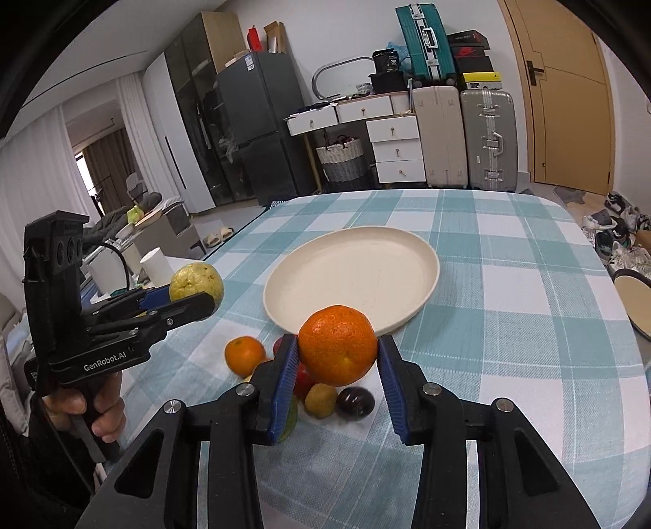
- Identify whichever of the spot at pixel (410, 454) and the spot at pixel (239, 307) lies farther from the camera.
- the spot at pixel (239, 307)
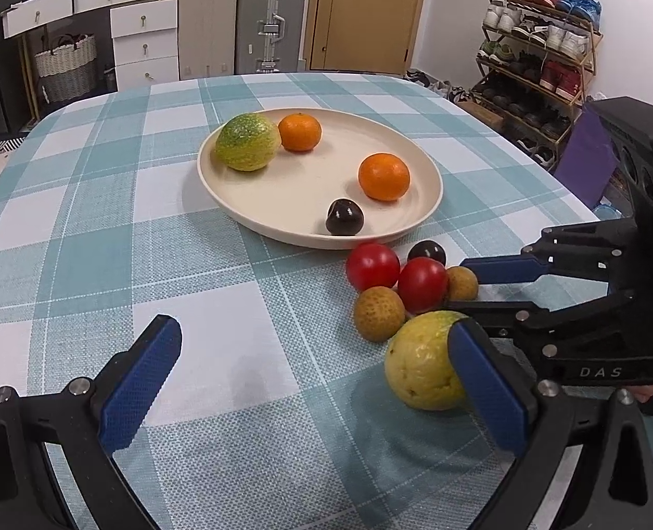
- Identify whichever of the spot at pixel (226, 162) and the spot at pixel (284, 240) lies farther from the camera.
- the spot at pixel (226, 162)
